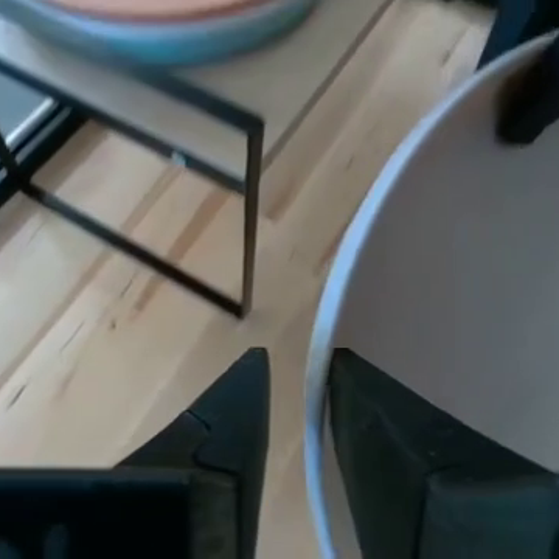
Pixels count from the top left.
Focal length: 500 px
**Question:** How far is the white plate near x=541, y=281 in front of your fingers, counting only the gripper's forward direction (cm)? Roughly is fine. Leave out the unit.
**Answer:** 5

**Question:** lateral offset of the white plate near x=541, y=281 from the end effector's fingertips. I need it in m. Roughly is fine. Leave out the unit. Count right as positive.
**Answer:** 0.07

